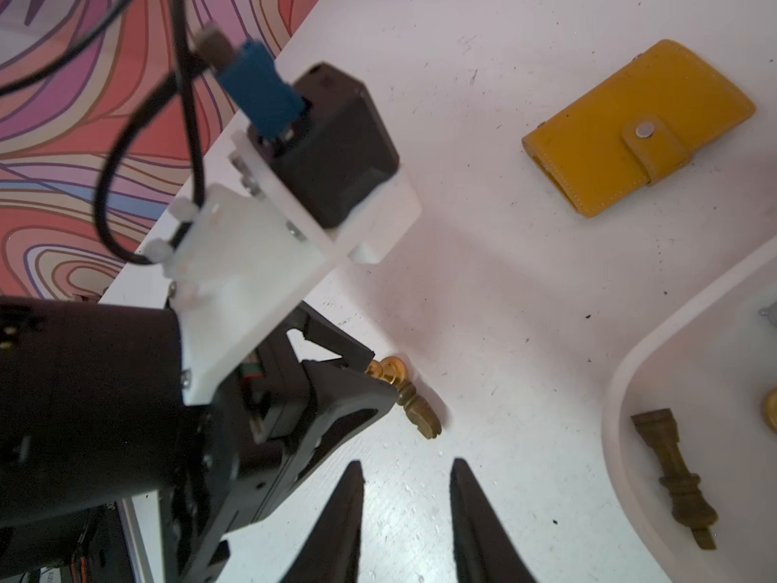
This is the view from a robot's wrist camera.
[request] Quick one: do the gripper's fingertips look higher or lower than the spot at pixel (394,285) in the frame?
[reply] lower
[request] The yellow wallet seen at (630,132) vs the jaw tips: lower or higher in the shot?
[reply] higher
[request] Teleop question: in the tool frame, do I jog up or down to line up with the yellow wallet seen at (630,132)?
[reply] up
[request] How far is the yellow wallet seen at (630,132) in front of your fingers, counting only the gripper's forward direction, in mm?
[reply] approximately 169mm
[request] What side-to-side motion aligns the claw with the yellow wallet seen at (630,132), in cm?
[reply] right 14.1cm
